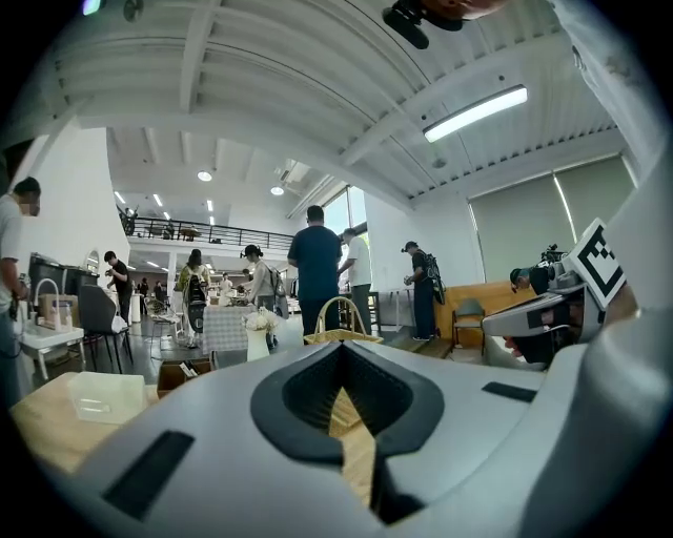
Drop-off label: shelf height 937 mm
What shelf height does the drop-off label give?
937 mm

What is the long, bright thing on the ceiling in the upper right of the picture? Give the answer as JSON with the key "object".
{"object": "ceiling light"}

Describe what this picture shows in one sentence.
A fisheye view past a grey and black gripper shows a wooden surface with containers on it and several people standing around a large white hall with a balcony.

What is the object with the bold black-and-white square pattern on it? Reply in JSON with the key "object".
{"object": "fiducial marker"}

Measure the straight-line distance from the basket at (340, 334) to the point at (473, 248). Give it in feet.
Roughly 10 feet in a straight line.

